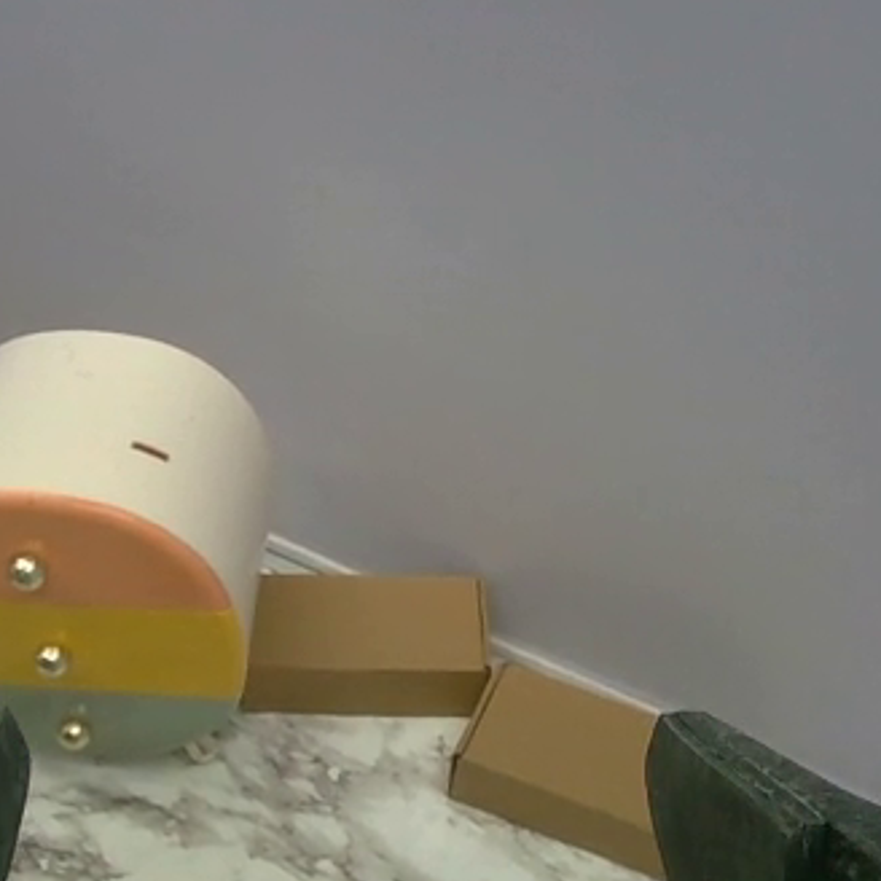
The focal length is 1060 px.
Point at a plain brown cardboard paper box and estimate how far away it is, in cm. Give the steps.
Position in the image: (345, 645)
Endpoints: (365, 576), (365, 713)
Apparent size = 713 - 576 = 137 px
True size ≈ 10.5 cm
Distance = focal length × true size / apparent size = 1060 × 10.5 / 137 = 81.2 cm
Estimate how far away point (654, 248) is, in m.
0.585
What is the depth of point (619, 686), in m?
0.823
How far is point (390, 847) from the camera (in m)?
0.719
